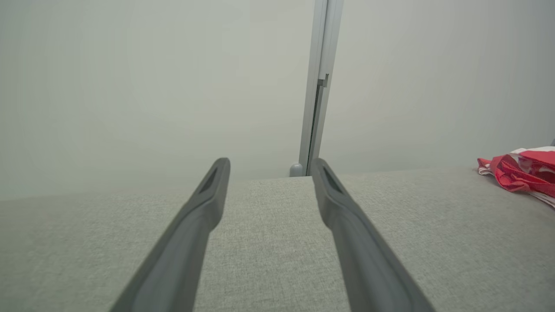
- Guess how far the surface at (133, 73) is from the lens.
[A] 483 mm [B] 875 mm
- A
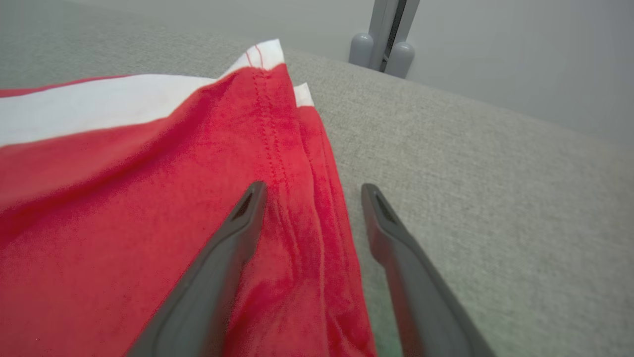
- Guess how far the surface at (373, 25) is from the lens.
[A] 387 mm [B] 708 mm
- A
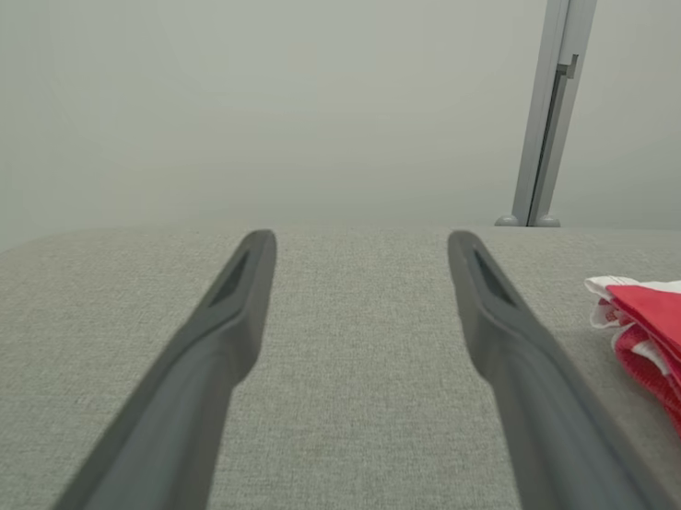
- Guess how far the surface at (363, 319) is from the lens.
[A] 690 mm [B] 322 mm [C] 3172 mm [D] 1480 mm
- B
